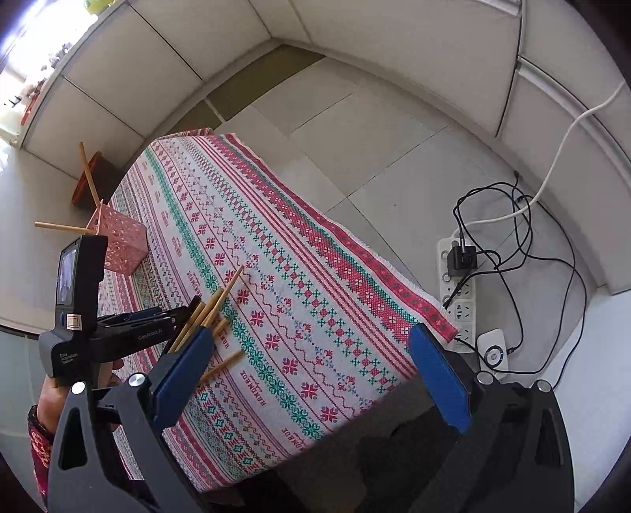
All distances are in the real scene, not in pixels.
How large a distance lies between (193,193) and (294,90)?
65.1cm

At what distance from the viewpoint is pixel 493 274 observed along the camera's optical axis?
368mm

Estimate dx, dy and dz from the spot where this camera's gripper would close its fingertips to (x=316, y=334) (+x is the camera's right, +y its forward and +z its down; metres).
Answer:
(0.003, 0.076, 0.027)

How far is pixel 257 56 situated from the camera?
2.872 feet

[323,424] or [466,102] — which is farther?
[466,102]

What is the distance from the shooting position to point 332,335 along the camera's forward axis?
0.657ft

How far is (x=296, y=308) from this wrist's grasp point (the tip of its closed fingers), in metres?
0.090

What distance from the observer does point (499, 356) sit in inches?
12.61

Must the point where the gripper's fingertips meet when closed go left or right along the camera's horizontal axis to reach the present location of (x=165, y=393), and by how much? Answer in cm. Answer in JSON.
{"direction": "left", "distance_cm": 5.1}

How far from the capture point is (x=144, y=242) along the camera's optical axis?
1.080 feet

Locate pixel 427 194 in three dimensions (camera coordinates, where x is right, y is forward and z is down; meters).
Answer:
(0.248, 0.465, -0.143)

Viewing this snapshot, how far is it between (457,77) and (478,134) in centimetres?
16.6

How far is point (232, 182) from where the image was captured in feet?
0.959

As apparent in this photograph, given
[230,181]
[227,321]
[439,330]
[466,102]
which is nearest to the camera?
[439,330]

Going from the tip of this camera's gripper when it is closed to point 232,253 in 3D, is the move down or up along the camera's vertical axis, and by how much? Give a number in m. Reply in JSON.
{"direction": "up", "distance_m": 0.046}

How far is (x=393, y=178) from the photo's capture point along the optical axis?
0.501 m

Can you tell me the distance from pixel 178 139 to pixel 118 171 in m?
0.744

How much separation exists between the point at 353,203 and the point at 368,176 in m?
0.078

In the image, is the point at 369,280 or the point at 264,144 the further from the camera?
the point at 264,144

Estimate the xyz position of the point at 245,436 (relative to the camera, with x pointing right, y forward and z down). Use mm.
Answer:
(-70, 200, 184)

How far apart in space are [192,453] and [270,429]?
0.145 meters

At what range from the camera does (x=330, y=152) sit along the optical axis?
577 mm

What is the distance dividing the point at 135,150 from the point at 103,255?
1.196m

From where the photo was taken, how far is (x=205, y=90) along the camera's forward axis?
0.900 meters

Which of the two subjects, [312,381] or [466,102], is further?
[466,102]

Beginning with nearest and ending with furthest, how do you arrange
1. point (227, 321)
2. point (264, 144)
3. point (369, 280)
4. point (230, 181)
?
point (369, 280) → point (227, 321) → point (230, 181) → point (264, 144)

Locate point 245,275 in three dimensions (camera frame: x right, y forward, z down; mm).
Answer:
(-69, 248, 15)
